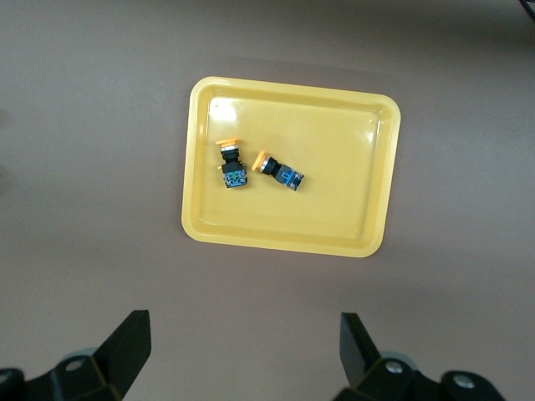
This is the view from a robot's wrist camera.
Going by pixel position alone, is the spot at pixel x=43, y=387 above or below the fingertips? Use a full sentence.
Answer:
The spot at pixel x=43, y=387 appears below the fingertips in the shot.
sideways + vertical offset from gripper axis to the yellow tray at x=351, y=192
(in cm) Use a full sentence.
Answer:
Lining up the fingers on the yellow tray at x=351, y=192 means moving them 15.5 cm right and 3.0 cm up.
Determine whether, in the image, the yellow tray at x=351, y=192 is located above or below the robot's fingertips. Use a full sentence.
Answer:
The yellow tray at x=351, y=192 appears above the robot's fingertips in the image.
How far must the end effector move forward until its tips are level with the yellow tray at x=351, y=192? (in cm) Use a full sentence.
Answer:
In the pointing direction, the distance still to close between the jaws and the yellow tray at x=351, y=192 is 39.7 cm.
